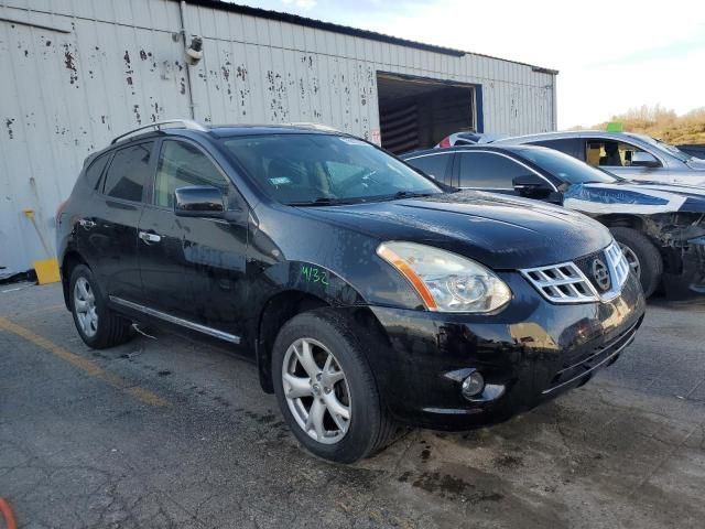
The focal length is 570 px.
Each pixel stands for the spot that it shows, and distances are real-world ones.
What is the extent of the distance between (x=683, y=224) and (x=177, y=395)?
4.41 metres

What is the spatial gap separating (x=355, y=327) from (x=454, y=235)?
60 centimetres

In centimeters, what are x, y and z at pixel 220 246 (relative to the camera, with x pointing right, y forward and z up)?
(-73, 318, 10)

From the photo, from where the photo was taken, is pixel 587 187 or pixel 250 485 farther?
pixel 587 187

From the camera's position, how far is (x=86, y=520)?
246 cm

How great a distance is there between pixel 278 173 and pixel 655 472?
2423mm

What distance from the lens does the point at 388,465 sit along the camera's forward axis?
2770 millimetres

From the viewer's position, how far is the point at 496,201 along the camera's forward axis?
11.0 ft

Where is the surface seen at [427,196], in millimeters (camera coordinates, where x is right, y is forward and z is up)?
(458, 3488, 412)

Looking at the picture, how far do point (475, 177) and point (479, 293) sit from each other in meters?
4.24

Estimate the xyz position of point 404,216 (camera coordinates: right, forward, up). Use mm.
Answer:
(256, 2805, 234)

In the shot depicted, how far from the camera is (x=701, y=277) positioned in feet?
16.4

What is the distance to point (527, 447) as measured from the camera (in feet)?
9.39

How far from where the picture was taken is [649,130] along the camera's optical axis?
3747 centimetres

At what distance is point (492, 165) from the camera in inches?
246

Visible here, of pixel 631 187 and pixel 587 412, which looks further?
pixel 631 187

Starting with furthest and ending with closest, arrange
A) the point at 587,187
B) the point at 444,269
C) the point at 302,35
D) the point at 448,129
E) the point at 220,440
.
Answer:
1. the point at 448,129
2. the point at 302,35
3. the point at 587,187
4. the point at 220,440
5. the point at 444,269

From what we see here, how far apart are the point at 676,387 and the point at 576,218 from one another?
128cm

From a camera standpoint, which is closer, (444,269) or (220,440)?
(444,269)

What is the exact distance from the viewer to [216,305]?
3273 mm

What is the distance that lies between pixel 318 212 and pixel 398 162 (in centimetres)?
145

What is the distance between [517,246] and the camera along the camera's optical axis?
8.25 feet

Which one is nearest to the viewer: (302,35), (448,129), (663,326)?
(663,326)
